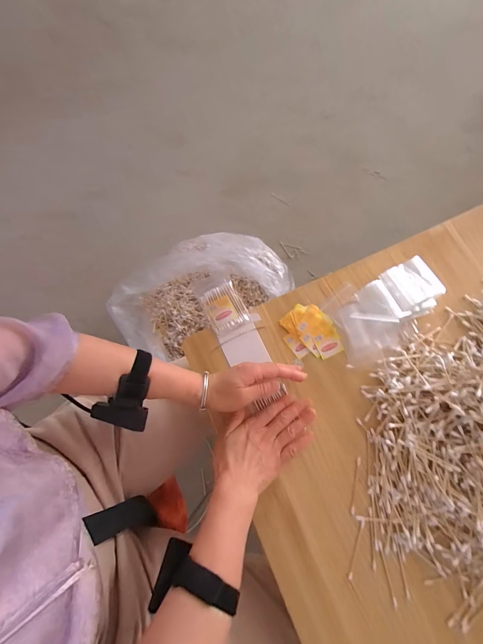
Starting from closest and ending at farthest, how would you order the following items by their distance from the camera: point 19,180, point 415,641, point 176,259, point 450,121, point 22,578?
point 22,578 < point 415,641 < point 176,259 < point 450,121 < point 19,180

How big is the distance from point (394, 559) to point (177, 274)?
77.2cm

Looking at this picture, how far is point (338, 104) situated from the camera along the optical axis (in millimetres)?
1159

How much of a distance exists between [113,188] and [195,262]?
776mm

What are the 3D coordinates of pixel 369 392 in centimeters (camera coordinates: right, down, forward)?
(18.2, 10.0, 43.7)

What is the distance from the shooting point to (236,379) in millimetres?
388

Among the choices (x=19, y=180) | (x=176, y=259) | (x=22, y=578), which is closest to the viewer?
(x=22, y=578)

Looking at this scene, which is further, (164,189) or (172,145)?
(164,189)

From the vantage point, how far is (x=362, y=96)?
1.156 metres

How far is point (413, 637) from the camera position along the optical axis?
0.356 meters

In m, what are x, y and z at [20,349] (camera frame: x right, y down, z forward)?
(-0.221, 0.027, 0.309)

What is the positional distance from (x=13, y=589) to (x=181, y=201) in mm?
1400

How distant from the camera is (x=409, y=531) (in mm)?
377

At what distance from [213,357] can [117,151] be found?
1.165 metres

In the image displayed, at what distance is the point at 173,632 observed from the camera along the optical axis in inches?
10.68

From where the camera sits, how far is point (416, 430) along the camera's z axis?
0.403m

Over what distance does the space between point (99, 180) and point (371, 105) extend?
3.757 feet

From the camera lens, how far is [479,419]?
37.4cm

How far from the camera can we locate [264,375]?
0.396 metres

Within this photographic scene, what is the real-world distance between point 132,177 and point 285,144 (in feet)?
2.161

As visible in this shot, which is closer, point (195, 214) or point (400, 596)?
point (400, 596)

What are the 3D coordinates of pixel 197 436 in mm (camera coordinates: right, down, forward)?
(-71, 186, 502)

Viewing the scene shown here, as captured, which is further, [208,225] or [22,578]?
[208,225]
